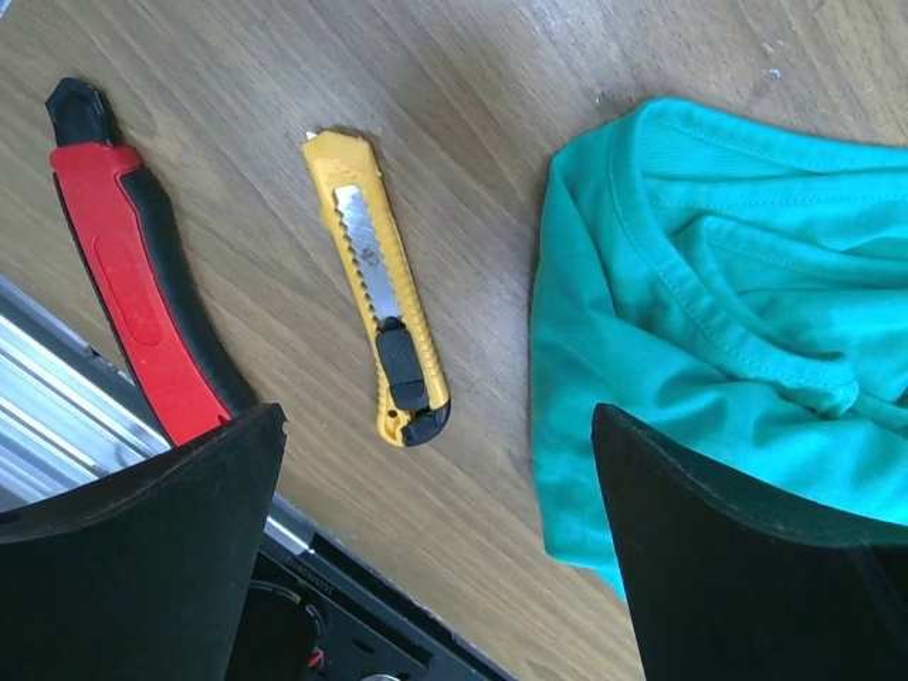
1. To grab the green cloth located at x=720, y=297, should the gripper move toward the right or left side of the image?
right
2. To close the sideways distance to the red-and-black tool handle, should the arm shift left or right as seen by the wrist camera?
left
